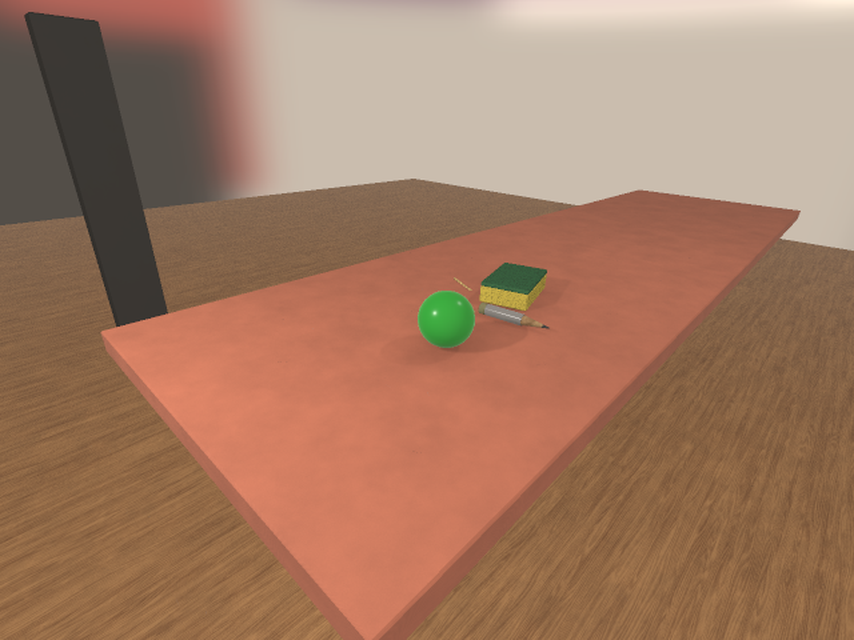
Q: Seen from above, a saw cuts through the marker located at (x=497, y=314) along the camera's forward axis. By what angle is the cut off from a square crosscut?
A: 36 degrees.
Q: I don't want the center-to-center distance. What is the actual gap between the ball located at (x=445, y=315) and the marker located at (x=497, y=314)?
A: 70 mm.
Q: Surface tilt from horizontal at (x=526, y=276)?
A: 0 degrees.
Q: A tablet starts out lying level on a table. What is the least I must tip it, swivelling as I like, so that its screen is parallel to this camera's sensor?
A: 65 degrees.
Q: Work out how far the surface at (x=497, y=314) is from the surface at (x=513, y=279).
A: 87 mm.
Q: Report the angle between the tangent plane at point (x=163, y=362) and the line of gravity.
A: 90 degrees.
